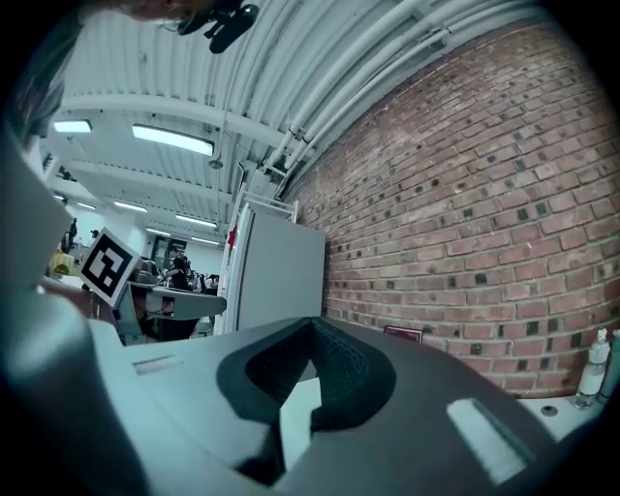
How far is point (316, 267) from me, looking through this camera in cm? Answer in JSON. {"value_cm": 89.9}
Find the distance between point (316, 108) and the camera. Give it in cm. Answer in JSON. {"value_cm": 102.0}
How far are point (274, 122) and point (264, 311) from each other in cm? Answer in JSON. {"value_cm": 196.3}
